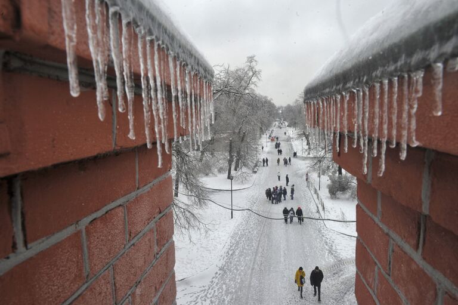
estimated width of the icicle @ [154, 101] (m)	0.012
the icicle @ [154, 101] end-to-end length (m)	0.254
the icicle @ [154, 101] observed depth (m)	0.752
